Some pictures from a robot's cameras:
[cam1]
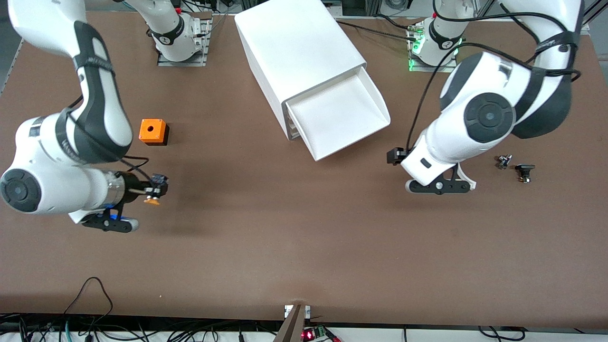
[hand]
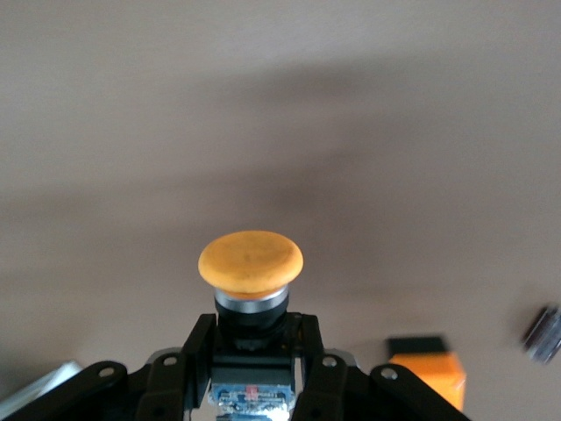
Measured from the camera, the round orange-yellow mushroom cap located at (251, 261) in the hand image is 12.7cm away.
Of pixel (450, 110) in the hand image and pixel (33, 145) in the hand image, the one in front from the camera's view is pixel (450, 110) in the hand image.
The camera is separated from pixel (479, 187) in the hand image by 33.9cm.
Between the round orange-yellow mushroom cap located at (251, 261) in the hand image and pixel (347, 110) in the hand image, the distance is 23.4cm.
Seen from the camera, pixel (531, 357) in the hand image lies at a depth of 42.5cm.
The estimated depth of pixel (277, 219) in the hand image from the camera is 37.2cm.
